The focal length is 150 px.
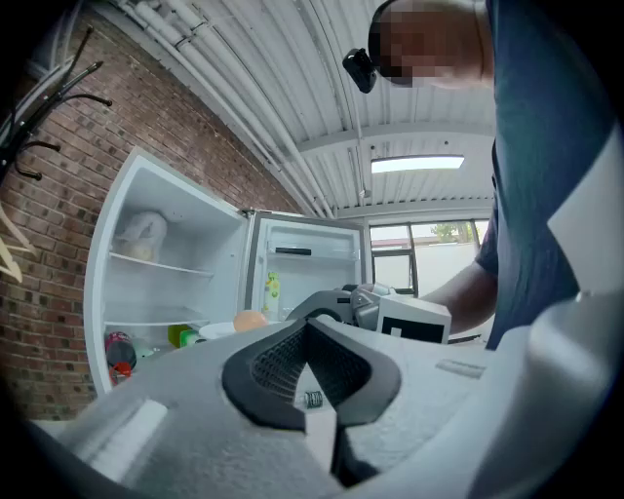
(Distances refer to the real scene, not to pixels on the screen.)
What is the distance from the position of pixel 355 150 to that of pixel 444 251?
9.390 feet

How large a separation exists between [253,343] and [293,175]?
2022mm

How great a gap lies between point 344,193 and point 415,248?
1995 millimetres

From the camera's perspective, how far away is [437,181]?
2.16 metres

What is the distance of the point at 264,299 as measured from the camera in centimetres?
45.0

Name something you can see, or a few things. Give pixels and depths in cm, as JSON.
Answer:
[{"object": "egg", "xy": [250, 320], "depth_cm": 19.7}]

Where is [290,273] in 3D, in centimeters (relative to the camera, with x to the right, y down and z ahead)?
(-7.8, 9.0, 52.6)

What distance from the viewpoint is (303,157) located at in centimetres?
174.3

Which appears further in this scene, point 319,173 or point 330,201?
point 330,201

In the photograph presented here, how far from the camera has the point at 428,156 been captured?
1.23 meters

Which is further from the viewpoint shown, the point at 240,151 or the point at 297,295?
the point at 240,151

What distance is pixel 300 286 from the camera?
52.6cm

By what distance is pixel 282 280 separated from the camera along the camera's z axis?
514 mm

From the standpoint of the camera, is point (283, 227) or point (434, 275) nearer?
point (283, 227)

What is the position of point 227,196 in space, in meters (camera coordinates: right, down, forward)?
(-0.774, -0.486, 1.212)

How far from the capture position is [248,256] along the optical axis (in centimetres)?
53.8

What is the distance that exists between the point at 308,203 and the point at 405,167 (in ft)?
5.42

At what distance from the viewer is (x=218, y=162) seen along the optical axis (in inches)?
42.56
